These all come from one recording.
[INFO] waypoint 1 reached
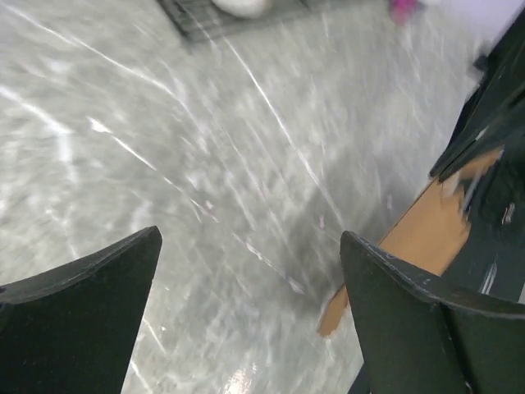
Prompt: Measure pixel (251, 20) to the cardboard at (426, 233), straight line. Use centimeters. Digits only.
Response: 39.6

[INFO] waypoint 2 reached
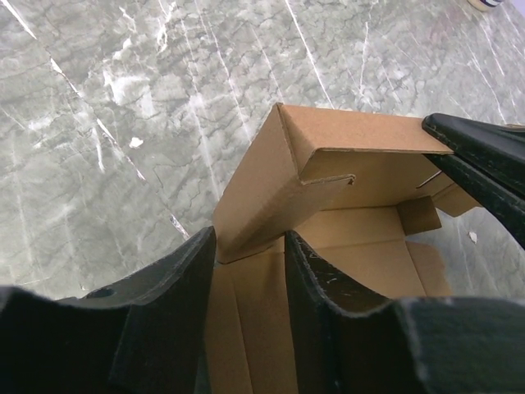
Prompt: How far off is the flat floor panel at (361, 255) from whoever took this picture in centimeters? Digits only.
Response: 18.9

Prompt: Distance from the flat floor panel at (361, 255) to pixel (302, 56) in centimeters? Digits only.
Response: 15.2

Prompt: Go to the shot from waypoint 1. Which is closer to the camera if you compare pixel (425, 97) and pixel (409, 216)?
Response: pixel (409, 216)

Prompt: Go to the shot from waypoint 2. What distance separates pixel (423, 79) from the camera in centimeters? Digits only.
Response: 29.5

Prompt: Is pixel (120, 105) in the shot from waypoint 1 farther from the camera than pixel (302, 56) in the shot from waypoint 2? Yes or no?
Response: Yes.

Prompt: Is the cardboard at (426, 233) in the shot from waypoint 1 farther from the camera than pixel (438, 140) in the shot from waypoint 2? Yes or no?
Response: Yes.

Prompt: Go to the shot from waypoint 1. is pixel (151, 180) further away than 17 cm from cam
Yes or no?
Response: Yes.

